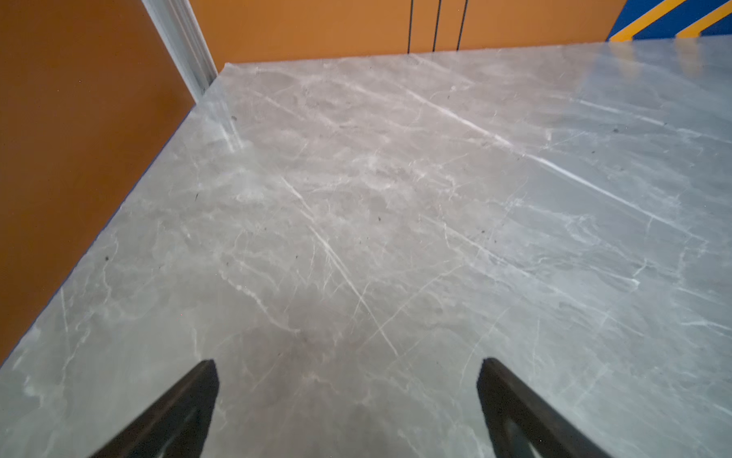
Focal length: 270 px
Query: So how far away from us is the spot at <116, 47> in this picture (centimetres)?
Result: The camera is 29.9 cm from the spot at <116, 47>.
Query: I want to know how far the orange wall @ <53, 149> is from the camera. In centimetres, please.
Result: Estimated at 23.5 cm.
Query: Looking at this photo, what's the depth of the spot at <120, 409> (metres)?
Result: 0.162 m, roughly.
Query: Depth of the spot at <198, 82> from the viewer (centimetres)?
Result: The depth is 43.5 cm.
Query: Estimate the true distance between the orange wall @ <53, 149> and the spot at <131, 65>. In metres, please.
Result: The distance is about 0.147 m.
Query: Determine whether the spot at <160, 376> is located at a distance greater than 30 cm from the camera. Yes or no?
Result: no
